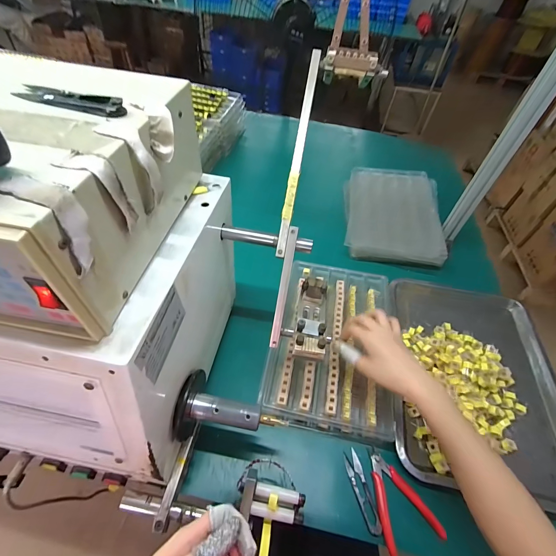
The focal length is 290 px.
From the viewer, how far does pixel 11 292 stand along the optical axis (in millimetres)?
203

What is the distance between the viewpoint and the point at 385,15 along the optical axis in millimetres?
2092

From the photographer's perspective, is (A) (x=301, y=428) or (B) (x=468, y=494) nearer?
(B) (x=468, y=494)

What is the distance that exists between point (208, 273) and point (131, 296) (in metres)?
0.135

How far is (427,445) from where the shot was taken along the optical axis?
0.454 metres

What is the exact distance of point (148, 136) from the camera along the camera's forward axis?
0.808 ft

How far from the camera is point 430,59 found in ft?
6.712

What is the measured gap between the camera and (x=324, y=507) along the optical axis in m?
0.407

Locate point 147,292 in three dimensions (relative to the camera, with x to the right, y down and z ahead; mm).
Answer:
(-118, 13, 266)

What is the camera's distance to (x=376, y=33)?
217.6cm

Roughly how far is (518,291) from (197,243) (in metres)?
1.804

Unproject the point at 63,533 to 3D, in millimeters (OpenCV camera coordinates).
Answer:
(-726, 868, 993)

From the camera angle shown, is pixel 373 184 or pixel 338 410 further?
pixel 373 184

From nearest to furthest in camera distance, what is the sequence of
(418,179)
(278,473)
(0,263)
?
(0,263), (278,473), (418,179)

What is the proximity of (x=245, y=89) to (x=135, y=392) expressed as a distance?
9.246 feet

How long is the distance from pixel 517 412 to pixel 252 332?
1.571ft

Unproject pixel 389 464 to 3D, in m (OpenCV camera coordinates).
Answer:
(0.167, 0.281, 0.440)

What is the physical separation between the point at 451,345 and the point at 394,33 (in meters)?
2.576

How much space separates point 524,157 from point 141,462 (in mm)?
2189

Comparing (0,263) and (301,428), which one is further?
(301,428)

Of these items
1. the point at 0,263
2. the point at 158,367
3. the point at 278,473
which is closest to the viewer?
the point at 0,263

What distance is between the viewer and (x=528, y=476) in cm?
45.3

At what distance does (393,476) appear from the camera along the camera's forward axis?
0.435 metres
